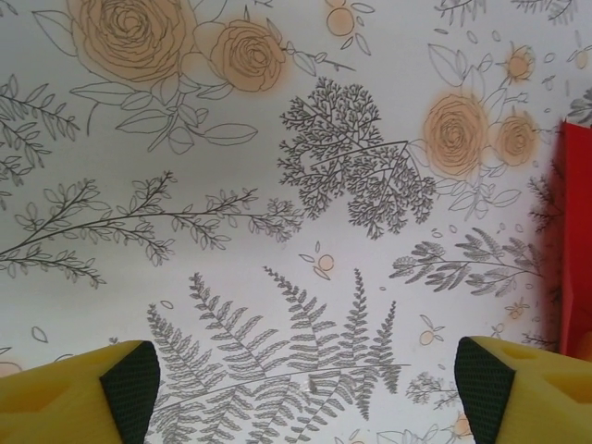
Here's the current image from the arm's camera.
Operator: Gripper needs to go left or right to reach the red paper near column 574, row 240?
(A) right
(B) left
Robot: A
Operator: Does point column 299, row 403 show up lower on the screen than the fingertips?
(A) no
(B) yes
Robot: B
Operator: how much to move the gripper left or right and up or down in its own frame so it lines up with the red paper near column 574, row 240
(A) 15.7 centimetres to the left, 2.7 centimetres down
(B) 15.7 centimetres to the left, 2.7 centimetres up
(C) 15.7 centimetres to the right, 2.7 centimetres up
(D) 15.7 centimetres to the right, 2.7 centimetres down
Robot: D
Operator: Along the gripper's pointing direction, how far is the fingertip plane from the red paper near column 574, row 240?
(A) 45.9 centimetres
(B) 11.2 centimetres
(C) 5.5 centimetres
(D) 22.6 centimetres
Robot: B
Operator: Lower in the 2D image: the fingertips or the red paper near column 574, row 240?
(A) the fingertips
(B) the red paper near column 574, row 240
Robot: A
